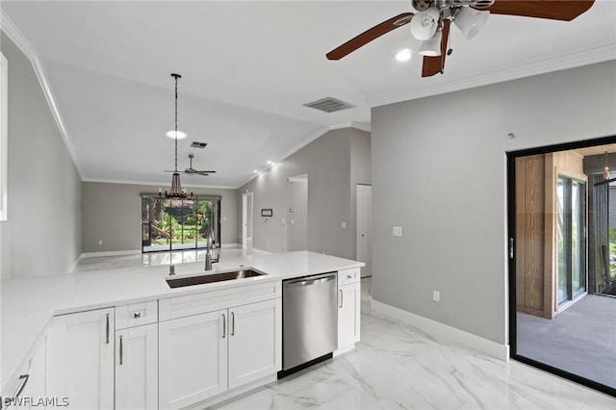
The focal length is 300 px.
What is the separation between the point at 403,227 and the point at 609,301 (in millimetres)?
1858

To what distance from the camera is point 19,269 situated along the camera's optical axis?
2.67 meters

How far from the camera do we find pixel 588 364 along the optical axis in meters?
2.46

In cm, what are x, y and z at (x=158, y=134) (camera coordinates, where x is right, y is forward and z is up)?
(-300, 598, 142)

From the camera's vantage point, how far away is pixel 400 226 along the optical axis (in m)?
3.72

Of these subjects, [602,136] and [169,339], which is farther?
[602,136]

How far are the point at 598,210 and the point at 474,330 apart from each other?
1528 millimetres

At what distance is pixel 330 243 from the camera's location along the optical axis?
593 cm

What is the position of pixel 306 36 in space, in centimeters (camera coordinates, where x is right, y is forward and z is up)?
(-1, 248, 140)

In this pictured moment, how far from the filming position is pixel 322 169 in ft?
20.5

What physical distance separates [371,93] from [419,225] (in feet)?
5.72

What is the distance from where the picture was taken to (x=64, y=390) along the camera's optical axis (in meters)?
1.58

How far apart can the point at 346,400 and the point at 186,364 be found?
1.18 m

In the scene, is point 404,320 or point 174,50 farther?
point 404,320

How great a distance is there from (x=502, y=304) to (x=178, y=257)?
835 centimetres

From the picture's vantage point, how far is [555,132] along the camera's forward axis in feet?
8.38

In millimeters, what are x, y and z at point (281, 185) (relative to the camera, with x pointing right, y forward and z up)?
(-712, 8031, 531)

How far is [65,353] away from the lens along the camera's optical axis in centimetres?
158

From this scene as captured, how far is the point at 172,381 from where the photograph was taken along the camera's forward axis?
1891 mm

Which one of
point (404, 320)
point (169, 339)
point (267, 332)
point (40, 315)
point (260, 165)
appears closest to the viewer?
point (40, 315)

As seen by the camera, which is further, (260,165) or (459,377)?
(260,165)

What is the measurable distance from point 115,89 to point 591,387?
6179mm

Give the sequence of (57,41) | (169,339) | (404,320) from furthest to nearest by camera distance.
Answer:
(404,320) → (57,41) → (169,339)
